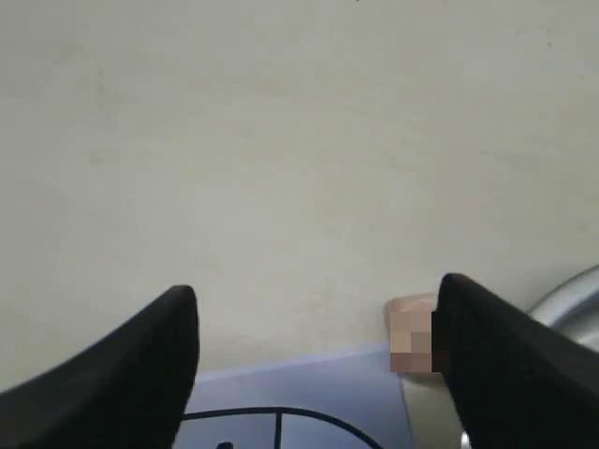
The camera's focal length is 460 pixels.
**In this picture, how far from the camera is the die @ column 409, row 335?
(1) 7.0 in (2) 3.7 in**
(1)

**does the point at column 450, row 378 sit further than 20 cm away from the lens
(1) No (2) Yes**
(1)

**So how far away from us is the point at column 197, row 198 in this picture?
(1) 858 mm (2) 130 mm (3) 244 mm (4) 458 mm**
(3)

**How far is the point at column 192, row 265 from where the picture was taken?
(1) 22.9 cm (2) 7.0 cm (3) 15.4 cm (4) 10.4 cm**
(1)

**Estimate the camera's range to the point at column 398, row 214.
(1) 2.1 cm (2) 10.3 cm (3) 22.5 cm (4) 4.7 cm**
(3)

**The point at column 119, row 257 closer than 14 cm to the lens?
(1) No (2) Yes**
(1)

